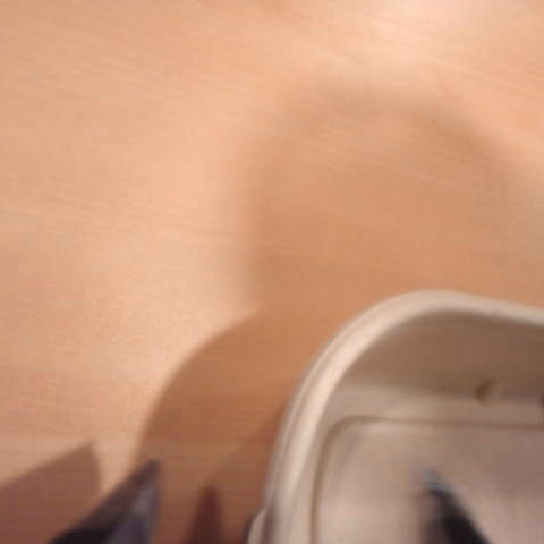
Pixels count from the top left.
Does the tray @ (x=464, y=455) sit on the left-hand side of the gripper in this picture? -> No
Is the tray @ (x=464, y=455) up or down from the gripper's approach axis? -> Down
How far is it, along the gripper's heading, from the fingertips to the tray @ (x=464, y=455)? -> About 0.053 metres
